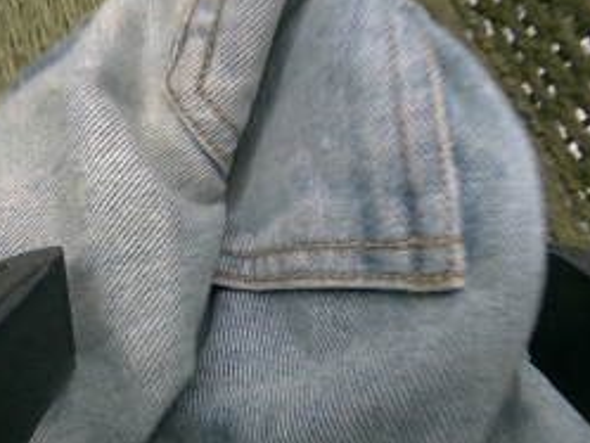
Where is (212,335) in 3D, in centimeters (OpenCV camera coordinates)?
(-1.7, 2.4, 10.5)

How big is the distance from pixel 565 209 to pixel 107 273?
16.4 cm

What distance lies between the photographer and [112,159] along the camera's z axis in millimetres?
95

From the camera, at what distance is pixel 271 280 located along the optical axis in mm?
105

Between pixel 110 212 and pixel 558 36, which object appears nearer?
pixel 110 212

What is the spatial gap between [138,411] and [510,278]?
0.230ft

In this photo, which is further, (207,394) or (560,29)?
(560,29)

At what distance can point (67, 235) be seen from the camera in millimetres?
95

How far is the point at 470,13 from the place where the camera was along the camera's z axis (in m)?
0.218

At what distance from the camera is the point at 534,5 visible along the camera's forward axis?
18.8 centimetres

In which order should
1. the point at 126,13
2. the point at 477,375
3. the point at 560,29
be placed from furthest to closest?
1. the point at 560,29
2. the point at 126,13
3. the point at 477,375

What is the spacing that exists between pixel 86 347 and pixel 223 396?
28mm

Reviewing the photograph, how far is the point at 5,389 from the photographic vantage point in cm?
6.8

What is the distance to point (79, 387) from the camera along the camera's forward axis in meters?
0.092

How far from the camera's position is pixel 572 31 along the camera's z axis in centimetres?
17.5

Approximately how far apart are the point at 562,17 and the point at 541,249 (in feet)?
0.391

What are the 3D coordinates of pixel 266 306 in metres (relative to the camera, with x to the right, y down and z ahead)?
(-0.006, 0.018, 0.106)
